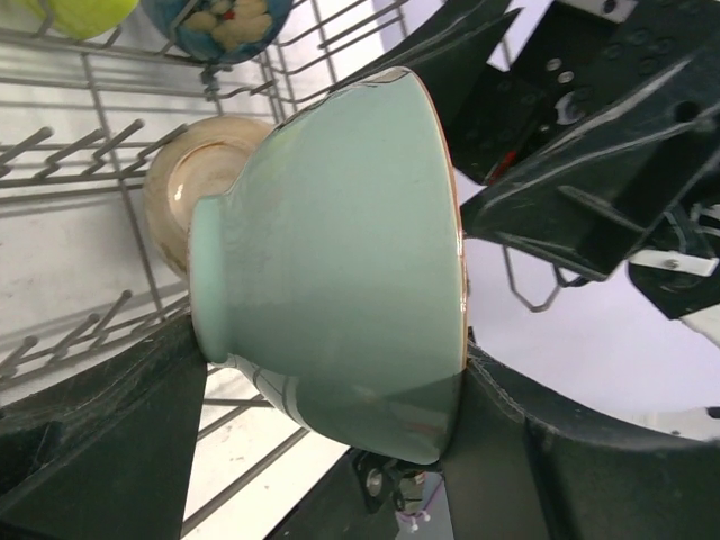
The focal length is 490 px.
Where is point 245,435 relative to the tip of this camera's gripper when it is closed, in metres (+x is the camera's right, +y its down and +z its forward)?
(-0.087, 0.126, 0.268)

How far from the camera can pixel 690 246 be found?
10.73 inches

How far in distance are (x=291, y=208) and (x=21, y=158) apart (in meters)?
0.283

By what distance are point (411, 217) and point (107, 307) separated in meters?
0.299

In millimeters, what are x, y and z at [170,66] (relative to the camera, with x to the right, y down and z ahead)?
(-160, -171, 401)

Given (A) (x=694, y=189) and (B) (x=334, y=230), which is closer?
(B) (x=334, y=230)

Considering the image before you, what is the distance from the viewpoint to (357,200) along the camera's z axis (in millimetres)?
103

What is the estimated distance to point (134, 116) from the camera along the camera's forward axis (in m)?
0.371

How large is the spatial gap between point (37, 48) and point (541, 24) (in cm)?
31.0

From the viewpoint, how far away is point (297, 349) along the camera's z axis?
10.7cm

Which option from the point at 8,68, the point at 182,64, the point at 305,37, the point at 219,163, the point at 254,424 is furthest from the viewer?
the point at 305,37

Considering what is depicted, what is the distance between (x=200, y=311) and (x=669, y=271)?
278 millimetres

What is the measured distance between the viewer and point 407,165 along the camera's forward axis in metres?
0.102

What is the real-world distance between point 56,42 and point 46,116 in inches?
1.88

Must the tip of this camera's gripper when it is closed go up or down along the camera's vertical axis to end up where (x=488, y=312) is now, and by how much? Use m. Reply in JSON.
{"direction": "down", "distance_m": 0.053}

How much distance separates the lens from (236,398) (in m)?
0.112

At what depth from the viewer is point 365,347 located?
10.3 cm

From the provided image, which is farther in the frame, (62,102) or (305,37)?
(305,37)

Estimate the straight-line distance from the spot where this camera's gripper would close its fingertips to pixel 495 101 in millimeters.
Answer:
151

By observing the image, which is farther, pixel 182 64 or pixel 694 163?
pixel 182 64

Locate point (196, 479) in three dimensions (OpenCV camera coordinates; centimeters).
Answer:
(-2.8, 3.6, 8.2)

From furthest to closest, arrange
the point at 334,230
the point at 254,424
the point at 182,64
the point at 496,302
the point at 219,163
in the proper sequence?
the point at 496,302
the point at 254,424
the point at 182,64
the point at 219,163
the point at 334,230

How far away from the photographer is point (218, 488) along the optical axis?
0.320 ft

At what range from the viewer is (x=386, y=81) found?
0.382 ft

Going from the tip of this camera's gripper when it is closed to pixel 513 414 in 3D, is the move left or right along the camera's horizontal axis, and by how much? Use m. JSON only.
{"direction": "right", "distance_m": 0.038}

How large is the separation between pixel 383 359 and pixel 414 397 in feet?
0.058

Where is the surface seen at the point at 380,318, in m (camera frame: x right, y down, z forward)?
(0.004, 0.010, 0.101)
